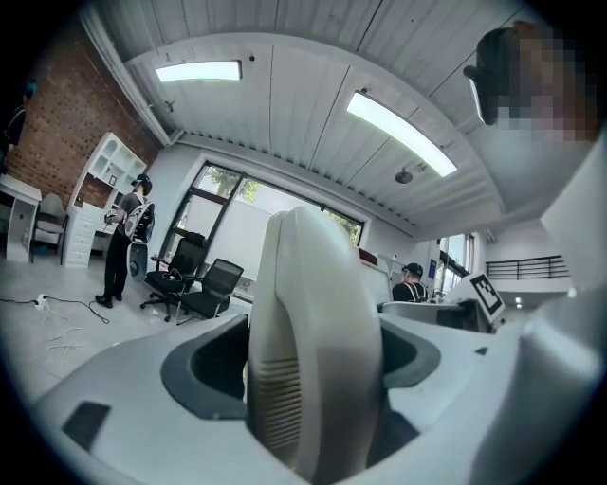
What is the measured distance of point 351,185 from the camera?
94.33 inches

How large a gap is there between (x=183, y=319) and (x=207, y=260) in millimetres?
1102

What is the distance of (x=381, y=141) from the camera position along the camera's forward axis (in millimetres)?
1384

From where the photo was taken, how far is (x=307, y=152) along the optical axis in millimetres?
2013

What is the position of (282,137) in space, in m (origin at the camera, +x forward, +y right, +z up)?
(1.838, -0.341, 1.553)

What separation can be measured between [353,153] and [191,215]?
9.992ft

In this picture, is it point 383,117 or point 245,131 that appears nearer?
point 383,117

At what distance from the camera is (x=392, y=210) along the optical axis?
2622mm

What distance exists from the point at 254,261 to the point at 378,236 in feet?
7.73

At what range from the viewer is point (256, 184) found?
262.7 centimetres

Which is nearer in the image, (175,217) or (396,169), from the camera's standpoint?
(396,169)

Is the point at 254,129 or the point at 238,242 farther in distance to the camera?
the point at 238,242

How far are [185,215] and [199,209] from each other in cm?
33.1

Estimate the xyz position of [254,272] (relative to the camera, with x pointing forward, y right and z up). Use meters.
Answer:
(2.381, -0.879, -0.535)

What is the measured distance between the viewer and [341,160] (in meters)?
1.93

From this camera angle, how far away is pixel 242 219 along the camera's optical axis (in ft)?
8.12

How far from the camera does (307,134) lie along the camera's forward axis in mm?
1670
